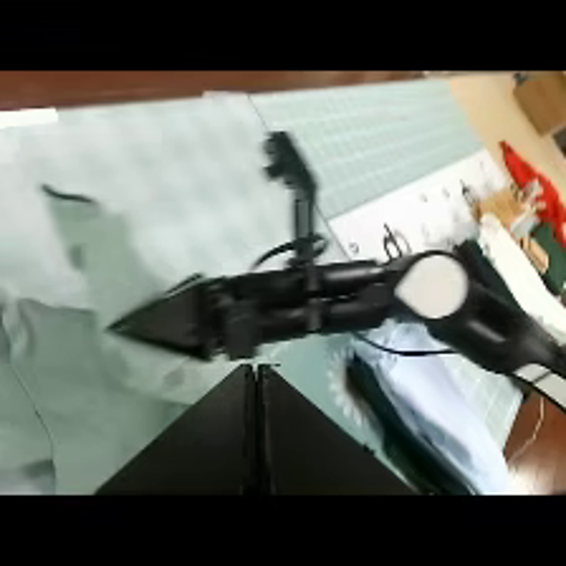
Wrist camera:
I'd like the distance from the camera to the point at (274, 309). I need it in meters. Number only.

0.504

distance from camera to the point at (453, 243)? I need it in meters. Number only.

1.319

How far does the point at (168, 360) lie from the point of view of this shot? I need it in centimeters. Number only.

65.0

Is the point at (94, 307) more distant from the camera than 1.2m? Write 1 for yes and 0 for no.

0

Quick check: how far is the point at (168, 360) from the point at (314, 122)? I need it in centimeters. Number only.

64.7

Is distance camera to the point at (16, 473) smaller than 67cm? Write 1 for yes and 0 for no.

1

